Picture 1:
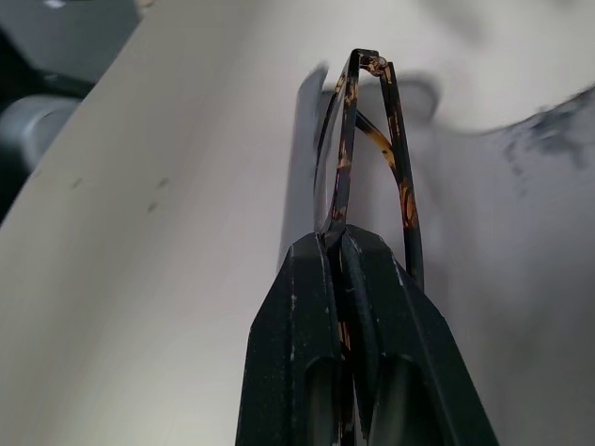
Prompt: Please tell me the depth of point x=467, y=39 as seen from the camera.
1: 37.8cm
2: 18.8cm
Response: 2

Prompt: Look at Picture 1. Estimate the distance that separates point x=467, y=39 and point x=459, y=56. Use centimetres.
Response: 1.4cm

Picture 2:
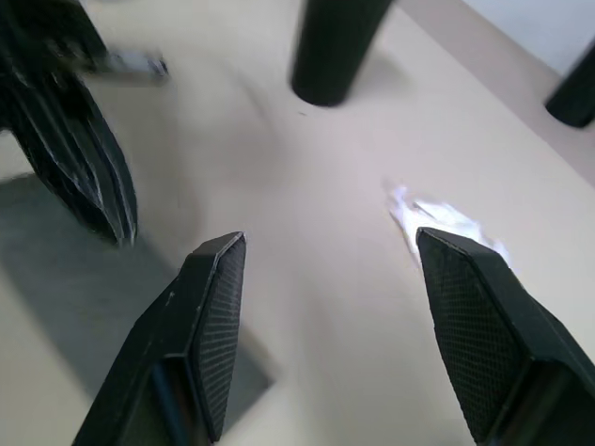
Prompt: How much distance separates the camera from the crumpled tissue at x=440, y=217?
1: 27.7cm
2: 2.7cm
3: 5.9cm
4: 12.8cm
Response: 1

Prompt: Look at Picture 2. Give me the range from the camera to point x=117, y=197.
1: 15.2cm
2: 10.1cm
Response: 1

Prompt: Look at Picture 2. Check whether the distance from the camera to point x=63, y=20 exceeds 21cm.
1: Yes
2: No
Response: 2

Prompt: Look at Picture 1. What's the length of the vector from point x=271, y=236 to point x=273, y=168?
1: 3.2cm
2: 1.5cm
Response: 1

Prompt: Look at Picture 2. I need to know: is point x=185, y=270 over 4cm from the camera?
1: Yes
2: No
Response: 1

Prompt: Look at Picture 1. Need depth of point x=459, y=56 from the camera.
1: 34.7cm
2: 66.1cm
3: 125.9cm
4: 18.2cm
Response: 4

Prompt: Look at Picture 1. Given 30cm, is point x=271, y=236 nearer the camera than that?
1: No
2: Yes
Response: 2

